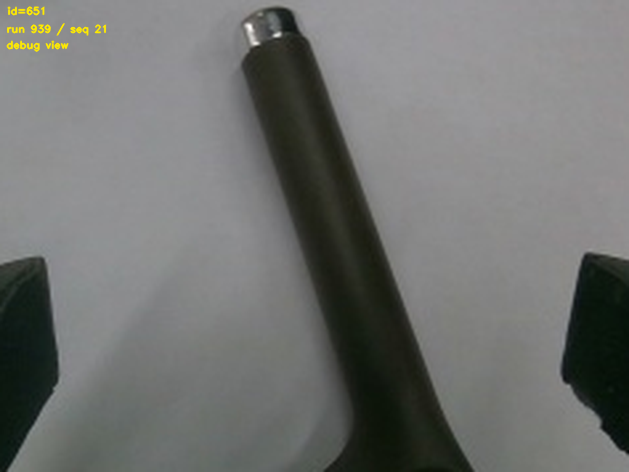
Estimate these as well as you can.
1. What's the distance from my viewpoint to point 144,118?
The camera is 15.1 cm from point 144,118.
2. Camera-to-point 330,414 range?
Depth: 13.8 cm.
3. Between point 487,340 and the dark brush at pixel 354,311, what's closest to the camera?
The dark brush at pixel 354,311 is nearer the lens.
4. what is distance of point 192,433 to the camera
About 13.0 cm from the camera.
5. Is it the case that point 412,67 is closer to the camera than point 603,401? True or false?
false
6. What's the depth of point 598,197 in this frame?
Estimated at 17.4 cm.
